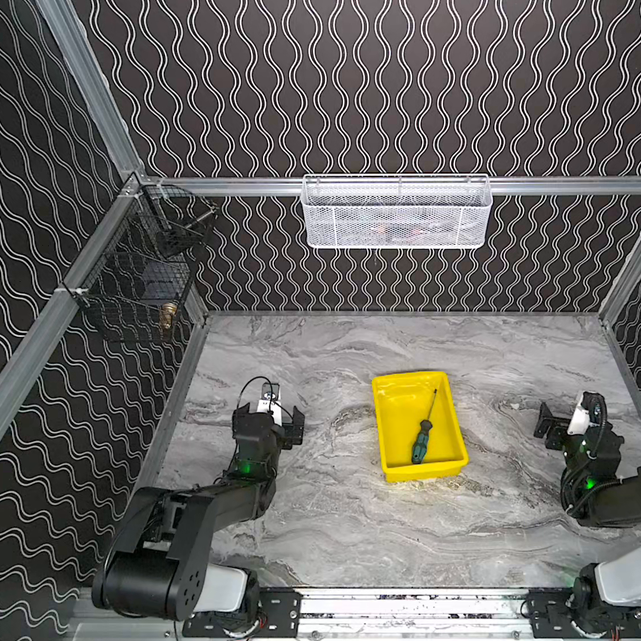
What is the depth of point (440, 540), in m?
0.844
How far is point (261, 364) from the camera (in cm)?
111.5
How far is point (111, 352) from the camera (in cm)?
86.9
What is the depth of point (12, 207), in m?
0.625
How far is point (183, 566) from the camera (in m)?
0.440
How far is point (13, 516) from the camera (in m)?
0.641
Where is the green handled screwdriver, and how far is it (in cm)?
(420, 449), 92.7 cm
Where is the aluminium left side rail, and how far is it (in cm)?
(38, 368), 63.8 cm
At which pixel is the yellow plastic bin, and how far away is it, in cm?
(402, 402), 104.1 cm
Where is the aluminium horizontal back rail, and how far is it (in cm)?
(148, 186), 92.7 cm
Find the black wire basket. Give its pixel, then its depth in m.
(142, 275), 0.930 m
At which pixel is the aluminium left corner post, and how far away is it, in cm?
(70, 35), 72.2 cm
